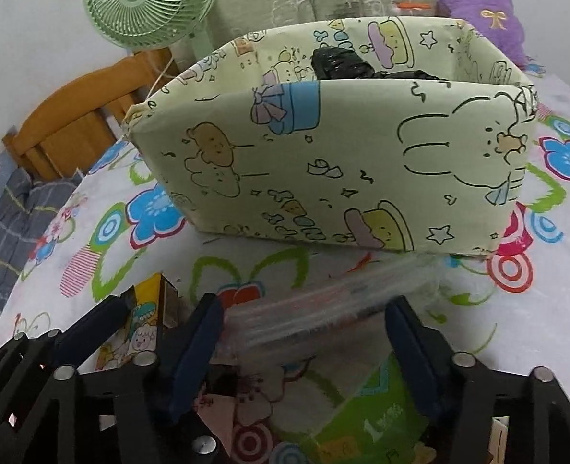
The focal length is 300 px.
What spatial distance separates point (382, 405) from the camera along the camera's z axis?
86 mm

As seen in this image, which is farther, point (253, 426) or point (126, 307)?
point (126, 307)

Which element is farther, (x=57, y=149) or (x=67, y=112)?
(x=57, y=149)

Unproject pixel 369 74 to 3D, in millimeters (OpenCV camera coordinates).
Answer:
(55, -105, 172)

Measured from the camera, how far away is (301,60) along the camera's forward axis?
221 mm

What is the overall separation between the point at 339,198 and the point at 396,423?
0.316ft

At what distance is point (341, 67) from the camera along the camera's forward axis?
0.571 feet

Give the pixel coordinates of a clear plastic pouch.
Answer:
[331,304]

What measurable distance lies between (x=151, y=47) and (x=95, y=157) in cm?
59.7

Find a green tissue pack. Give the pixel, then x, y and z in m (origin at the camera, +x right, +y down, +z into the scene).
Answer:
(374, 429), at (0.029, 0.067, 0.081)

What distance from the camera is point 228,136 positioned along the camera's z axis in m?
0.120

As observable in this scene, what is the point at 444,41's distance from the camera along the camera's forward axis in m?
0.166

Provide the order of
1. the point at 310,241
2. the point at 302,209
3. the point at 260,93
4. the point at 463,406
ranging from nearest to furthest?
the point at 463,406 → the point at 260,93 → the point at 302,209 → the point at 310,241

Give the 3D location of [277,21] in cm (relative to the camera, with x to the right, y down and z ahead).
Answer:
(-2.2, -40.3, 46.6)

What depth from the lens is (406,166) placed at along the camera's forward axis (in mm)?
105

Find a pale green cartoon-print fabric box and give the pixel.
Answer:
(331, 164)

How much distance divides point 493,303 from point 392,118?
106mm

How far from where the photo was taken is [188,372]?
79 millimetres

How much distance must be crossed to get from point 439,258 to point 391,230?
34 mm

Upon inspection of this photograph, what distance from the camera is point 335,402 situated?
0.114 m
